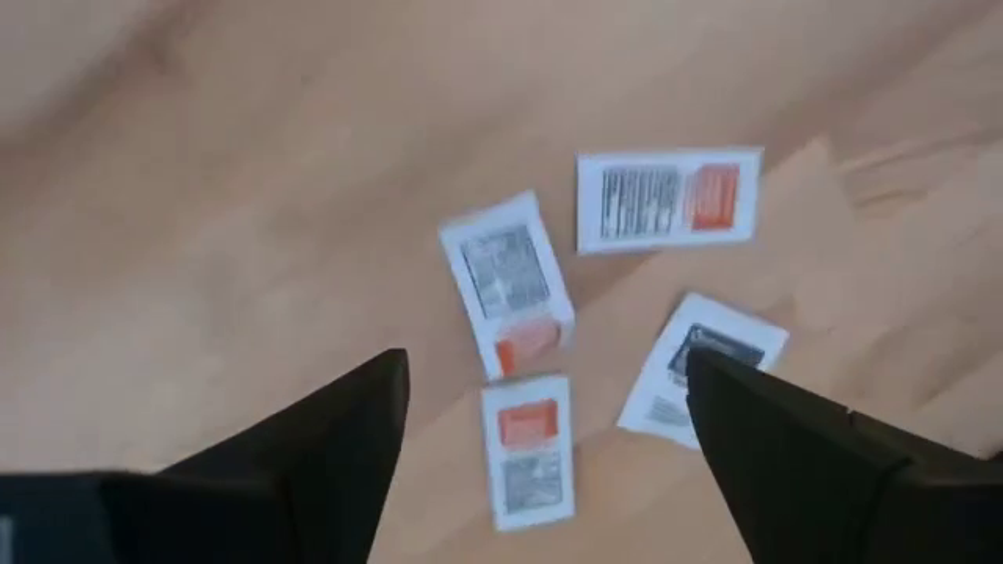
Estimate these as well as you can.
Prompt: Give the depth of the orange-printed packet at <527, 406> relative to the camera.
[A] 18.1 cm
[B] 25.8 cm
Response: A

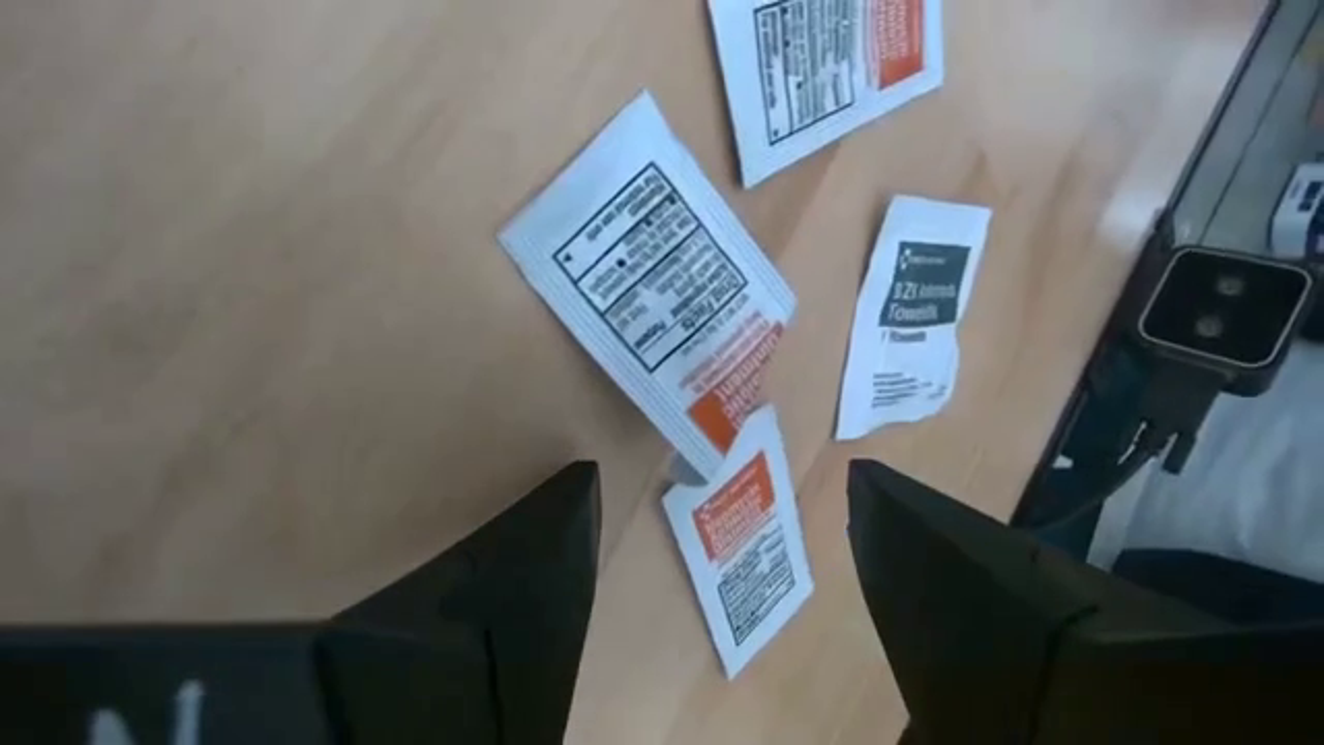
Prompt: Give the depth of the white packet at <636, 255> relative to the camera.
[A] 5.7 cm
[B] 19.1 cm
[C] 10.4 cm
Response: C

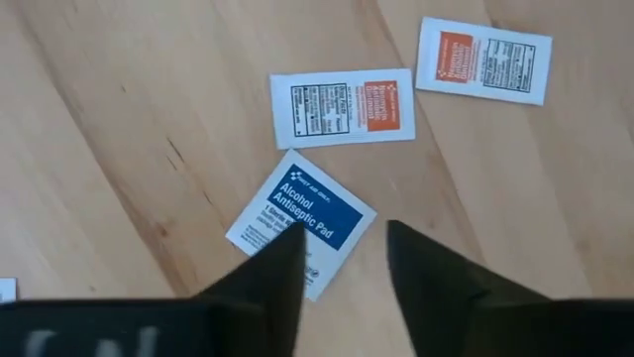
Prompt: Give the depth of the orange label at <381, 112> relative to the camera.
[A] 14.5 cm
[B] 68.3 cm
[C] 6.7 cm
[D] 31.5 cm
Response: A

